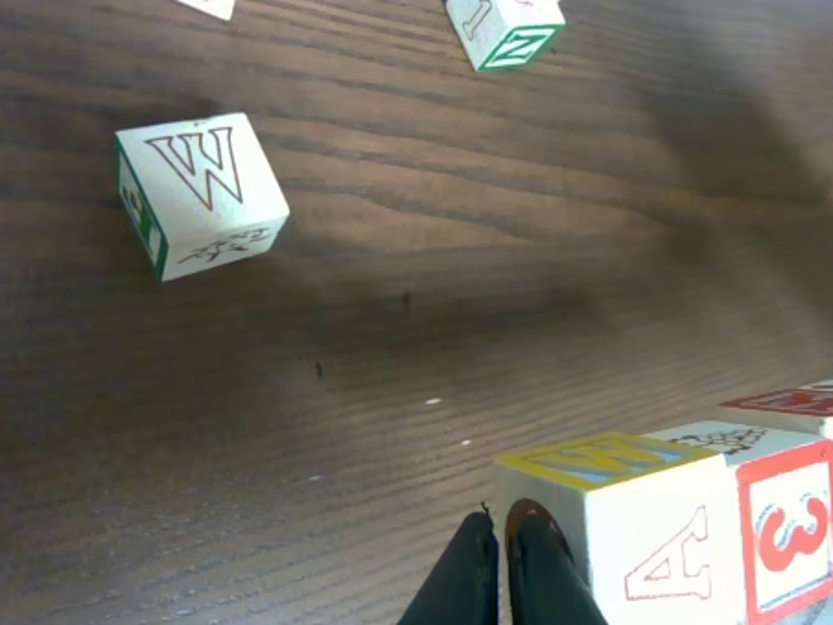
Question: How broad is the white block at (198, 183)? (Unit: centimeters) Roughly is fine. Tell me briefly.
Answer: That'd be about 4 cm.

